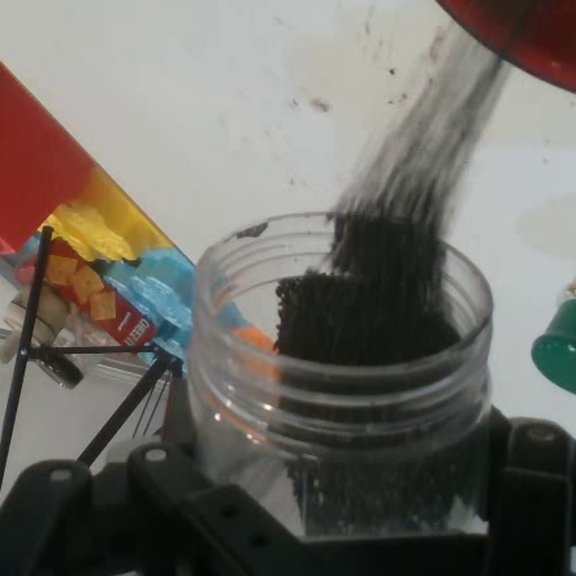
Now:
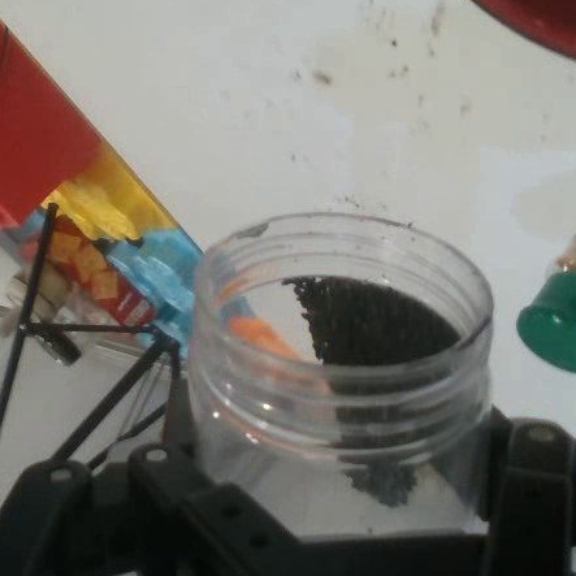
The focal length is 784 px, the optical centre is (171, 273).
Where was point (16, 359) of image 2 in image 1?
[19, 385]
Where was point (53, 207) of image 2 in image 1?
[48, 230]
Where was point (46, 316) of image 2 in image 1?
[46, 340]
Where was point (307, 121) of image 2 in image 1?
[305, 147]
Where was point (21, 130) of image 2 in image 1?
[14, 157]
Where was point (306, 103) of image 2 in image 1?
[303, 129]
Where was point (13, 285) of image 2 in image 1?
[12, 310]
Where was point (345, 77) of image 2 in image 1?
[342, 104]
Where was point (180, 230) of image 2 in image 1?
[176, 249]
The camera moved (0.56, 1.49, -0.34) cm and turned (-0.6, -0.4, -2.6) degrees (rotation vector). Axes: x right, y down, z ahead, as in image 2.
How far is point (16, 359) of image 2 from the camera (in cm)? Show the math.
Match in image 1: (19, 385)
Lens distortion: small
Corrected for the turn = (19, 385) rotated by (0.6, 0.4, 2.6) degrees = (20, 370)
Shift in y = 370 - 359 = 11 px
Pixels from centre = 370 - 273 = 97 px
Depth = (focal length · move down - pixels from centre · move ahead) / shift = (784 · 1.49 - 97 · (-0.34)) / 11 = (1168.16 - (-32.98)) / 11 = 1201.14 / 11 = 109.2 cm
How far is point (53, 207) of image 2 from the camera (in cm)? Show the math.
Match in image 1: (48, 230)
Lens distortion: small
Corrected for the turn = (48, 230) rotated by (0.6, 0.4, 2.6) degrees = (56, 216)
Shift in y = 216 - 207 = 9 px, too small to triangulate
Estimated depth ≈ 111.6 cm
